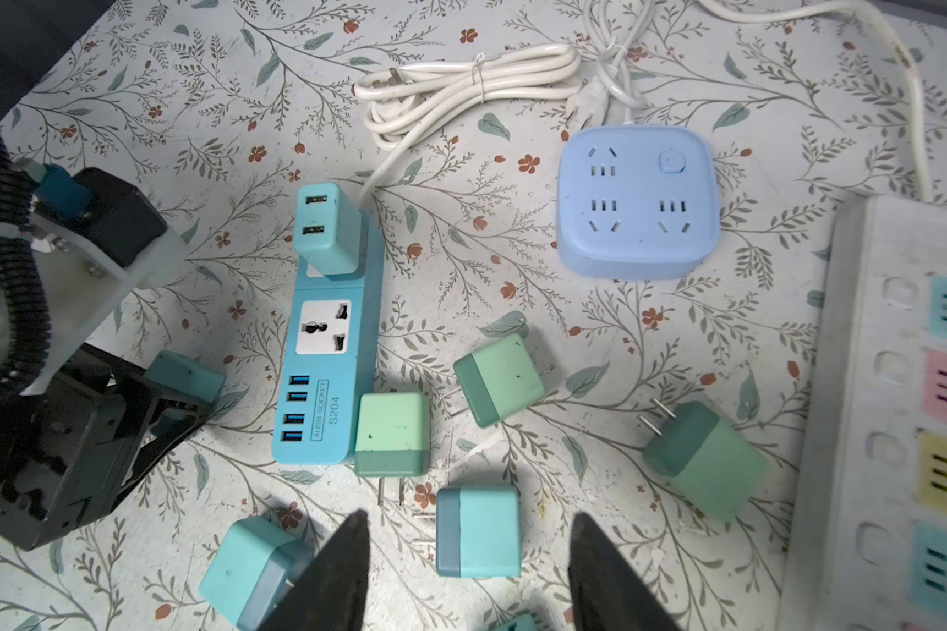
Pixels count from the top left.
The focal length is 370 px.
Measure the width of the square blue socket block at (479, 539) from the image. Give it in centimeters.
~4.4 cm.
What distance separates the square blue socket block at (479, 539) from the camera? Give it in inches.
~7.8 in.
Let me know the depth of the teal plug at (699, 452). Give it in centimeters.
~19.6 cm.
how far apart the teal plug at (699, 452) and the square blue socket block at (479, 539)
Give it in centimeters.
~12.5 cm.
